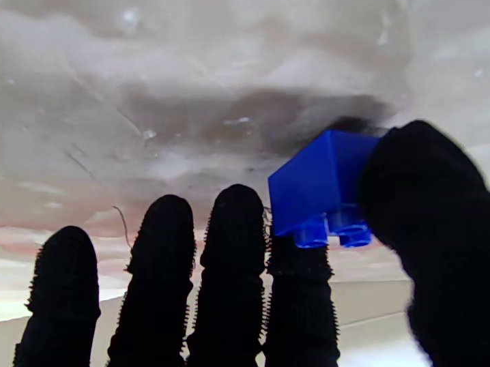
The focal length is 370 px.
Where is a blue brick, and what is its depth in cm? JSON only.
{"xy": [319, 193], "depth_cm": 10.5}
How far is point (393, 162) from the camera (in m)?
0.08
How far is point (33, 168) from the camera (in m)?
0.12
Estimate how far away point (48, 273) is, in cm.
12.1
